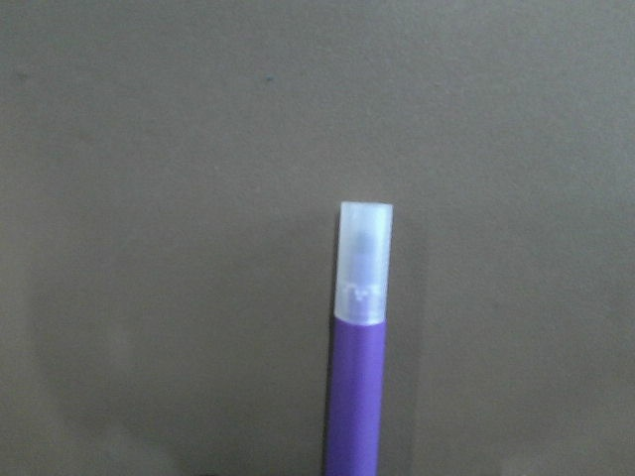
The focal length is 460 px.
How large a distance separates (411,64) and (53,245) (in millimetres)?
128

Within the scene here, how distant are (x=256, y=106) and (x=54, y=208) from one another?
0.241 feet

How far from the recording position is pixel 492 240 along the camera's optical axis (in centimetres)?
14.4

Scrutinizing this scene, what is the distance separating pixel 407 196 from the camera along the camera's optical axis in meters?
0.144

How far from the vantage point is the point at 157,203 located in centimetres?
14.7

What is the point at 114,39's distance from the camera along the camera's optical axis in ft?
0.472

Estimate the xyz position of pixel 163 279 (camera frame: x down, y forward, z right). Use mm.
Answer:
(14, 149, -50)

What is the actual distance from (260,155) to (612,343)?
12.7 cm

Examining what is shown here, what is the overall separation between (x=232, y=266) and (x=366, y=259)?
4.4cm

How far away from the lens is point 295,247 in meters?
0.146

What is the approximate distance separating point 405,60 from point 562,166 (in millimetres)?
58

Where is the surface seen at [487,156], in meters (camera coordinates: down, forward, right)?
(-0.025, 0.143, 0.052)

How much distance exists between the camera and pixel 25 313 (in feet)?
0.496

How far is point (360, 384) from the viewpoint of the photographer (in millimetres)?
136

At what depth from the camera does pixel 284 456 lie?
0.496ft

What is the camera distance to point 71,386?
0.499ft

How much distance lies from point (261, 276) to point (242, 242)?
1.2cm

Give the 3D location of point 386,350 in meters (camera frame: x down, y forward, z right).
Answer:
(0.037, 0.147, 0.022)
